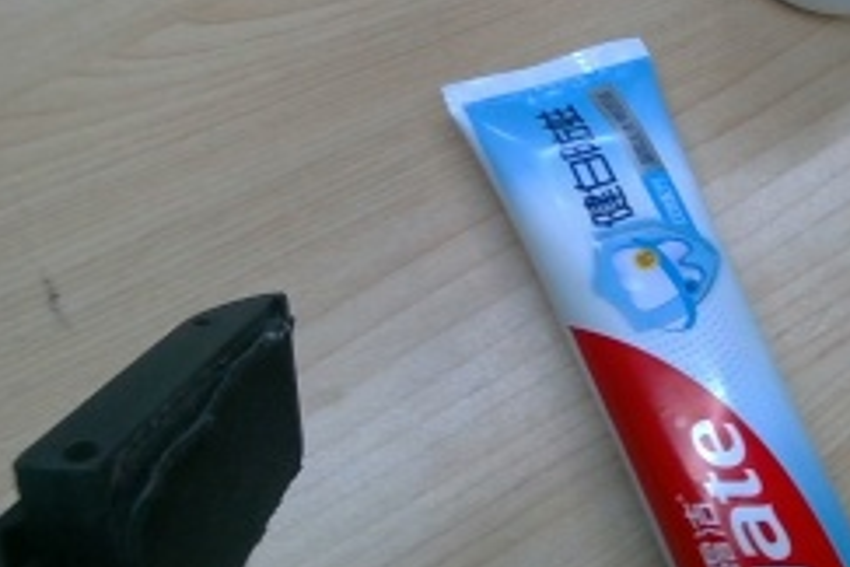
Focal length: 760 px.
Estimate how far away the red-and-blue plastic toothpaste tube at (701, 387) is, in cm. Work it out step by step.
Physical size ≈ 3.8 cm
Edges: (612, 426), (769, 358)
Size in the image = √((769 − 612)² + (426 − 358)²) = 171 px
Depth = focal length × physical size ÷ size in the image = 760 × 3.8 ÷ 171 = 16.9 cm
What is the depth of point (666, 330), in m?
0.167
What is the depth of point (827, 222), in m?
0.203
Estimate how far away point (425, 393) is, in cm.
19.0
